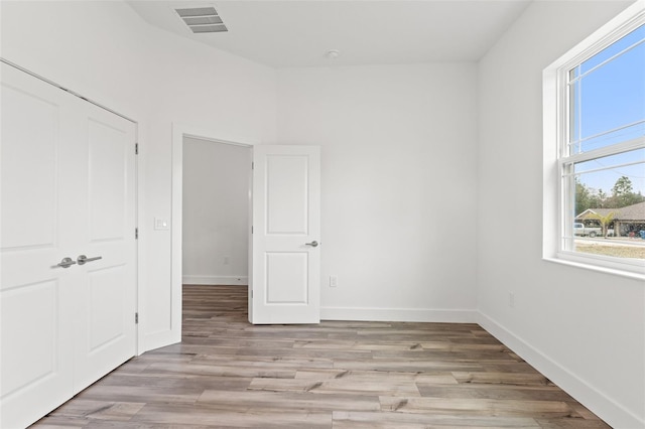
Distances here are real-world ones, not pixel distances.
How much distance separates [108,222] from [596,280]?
3.37 metres

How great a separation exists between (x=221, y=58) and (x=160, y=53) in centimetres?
63

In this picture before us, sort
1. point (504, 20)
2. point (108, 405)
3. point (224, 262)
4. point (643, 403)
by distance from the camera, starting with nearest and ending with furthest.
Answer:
point (643, 403), point (108, 405), point (504, 20), point (224, 262)

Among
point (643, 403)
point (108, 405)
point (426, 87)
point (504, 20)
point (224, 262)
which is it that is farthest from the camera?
point (224, 262)

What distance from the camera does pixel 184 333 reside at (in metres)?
3.44

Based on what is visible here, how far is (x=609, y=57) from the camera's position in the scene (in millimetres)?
2164

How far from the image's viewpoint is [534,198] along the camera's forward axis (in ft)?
8.97

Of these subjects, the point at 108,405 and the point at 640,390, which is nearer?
the point at 640,390

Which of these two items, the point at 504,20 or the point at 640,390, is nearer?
the point at 640,390

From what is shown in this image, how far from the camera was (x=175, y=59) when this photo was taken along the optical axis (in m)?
3.29

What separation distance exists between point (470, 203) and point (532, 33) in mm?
1764

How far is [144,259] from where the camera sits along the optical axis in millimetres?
2977

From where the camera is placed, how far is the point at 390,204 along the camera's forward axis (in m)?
3.95

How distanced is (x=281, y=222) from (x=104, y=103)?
6.51ft

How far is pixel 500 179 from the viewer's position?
10.9 ft

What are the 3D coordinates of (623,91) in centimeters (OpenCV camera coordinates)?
(185, -76, 206)

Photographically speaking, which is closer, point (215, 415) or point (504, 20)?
point (215, 415)

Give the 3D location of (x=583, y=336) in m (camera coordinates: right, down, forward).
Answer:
(1.68, 0.79, 2.17)

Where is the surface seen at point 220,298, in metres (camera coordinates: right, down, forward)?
(-1.52, 1.25, 4.98)

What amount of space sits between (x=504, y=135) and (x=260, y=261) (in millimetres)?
2832

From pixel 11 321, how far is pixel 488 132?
4127mm

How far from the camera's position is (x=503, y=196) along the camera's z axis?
3256mm

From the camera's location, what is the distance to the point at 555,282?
8.02 feet
